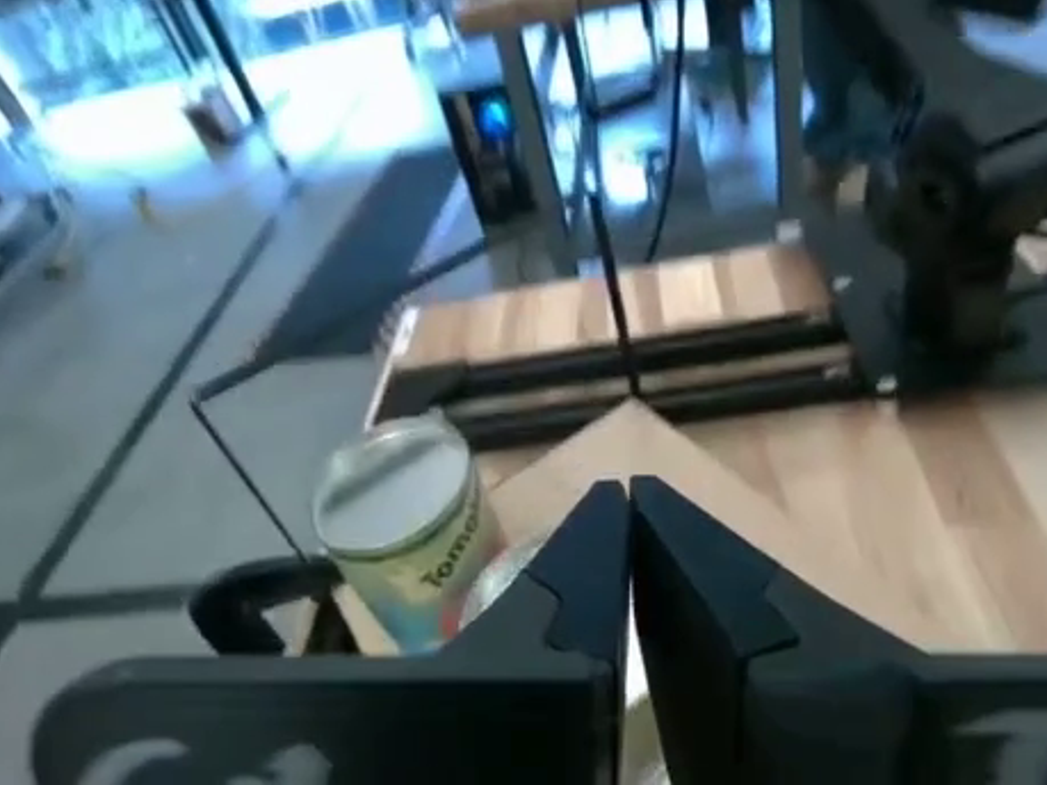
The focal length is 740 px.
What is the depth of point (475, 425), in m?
0.480
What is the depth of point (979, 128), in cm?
34.7
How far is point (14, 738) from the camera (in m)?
1.381
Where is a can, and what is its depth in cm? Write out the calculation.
Location: (407, 530)
Edges: (344, 577), (481, 486)
Apparent size = √((481 − 344)² + (577 − 486)²) = 164 px
Real size ≈ 6.0 cm
Depth = focal length × real size / apparent size = 740 × 6.0 / 164 = 27.1 cm
